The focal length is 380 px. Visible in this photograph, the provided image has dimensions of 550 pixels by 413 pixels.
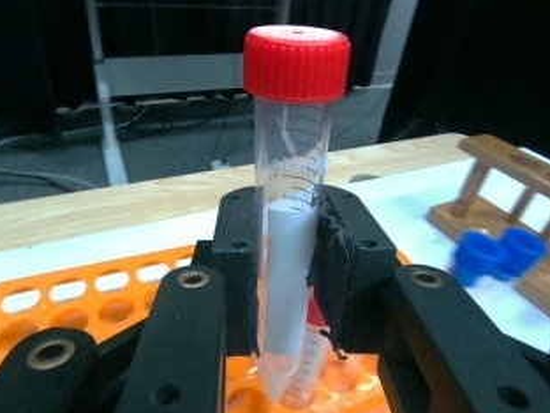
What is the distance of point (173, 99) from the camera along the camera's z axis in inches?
82.62

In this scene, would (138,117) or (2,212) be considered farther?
(138,117)

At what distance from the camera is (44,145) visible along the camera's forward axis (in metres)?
1.616

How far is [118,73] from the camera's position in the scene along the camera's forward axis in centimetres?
147.8

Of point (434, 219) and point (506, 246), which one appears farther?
point (434, 219)

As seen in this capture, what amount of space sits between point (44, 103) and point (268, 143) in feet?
5.150

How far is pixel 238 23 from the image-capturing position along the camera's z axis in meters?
1.865

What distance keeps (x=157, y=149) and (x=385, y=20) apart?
1654mm

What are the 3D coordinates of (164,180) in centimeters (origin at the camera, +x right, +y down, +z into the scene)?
(-12.1, -2.8, 41.1)

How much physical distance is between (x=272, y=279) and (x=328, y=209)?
22mm

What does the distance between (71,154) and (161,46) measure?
636 mm

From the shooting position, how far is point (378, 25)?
2.386 metres

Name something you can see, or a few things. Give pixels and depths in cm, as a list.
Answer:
- red-capped tube (291, 172): 7.7 cm
- orange rack (36, 313): 18.1 cm

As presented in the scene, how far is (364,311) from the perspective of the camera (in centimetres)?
7.5

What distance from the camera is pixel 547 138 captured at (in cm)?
97.4

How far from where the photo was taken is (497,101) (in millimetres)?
1090

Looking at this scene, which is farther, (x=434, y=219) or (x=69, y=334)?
(x=434, y=219)

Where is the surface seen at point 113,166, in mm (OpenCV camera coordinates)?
(-644, -158, 1486)
